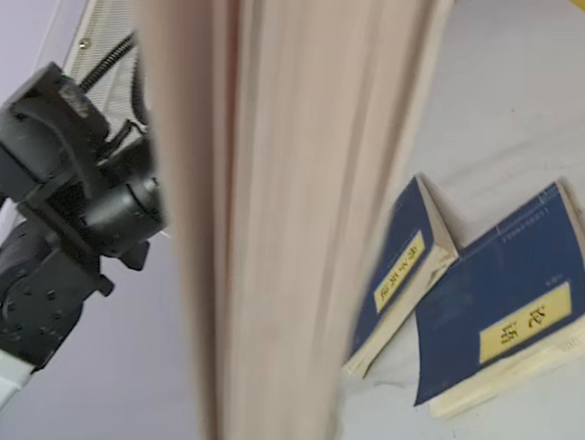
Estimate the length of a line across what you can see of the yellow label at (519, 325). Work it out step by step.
True size ≈ 8.6 cm
Edge pixels: (480, 349), (570, 296)
Size in pixels = √((570 − 480)² + (349 − 296)²) = 104 px
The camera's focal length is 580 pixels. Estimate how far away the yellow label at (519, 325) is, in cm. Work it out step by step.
Depth = focal length × true size / size in pixels = 580 × 8.6 / 104 = 48.0 cm
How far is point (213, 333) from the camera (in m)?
0.064
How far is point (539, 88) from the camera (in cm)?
55.8
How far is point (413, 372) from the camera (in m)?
0.582
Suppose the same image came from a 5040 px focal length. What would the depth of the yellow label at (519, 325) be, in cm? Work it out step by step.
Depth = focal length × true size / size in pixels = 5040 × 8.6 / 104 = 416.8 cm
